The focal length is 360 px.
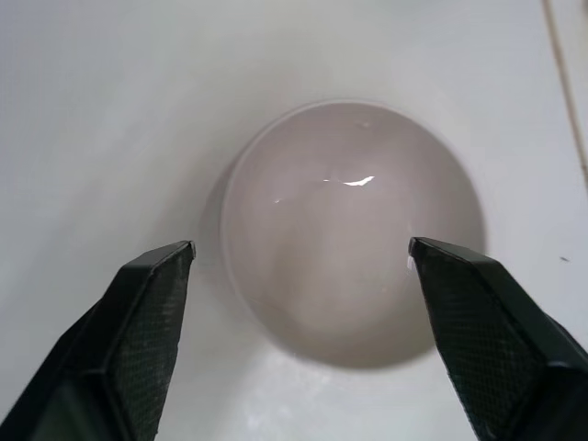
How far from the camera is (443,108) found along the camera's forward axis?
0.850 feet

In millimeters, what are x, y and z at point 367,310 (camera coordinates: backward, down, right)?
(-206, 51, 45)

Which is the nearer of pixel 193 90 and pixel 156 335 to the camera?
pixel 156 335

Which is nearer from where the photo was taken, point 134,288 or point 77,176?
point 134,288

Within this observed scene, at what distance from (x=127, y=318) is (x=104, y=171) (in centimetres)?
16.6

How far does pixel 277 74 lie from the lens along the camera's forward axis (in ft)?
0.756

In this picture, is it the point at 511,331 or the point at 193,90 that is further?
the point at 193,90

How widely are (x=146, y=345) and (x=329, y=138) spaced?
160 mm

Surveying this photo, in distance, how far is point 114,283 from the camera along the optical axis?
69 millimetres

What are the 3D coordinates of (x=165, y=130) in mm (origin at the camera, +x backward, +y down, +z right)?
(-212, -53, -72)

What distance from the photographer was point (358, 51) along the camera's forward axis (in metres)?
0.247

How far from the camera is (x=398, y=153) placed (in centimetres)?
21.0

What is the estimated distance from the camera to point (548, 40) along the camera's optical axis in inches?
11.52

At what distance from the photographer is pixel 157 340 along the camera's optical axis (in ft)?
0.245

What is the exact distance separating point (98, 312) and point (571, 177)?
33.8 centimetres

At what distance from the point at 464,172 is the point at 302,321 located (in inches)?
4.76

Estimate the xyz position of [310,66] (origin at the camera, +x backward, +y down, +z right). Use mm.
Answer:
(-236, -100, 14)

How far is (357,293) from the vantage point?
0.209m

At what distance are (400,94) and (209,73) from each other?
12.9 centimetres

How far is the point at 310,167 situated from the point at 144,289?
6.09 inches

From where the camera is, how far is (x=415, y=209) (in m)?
0.217
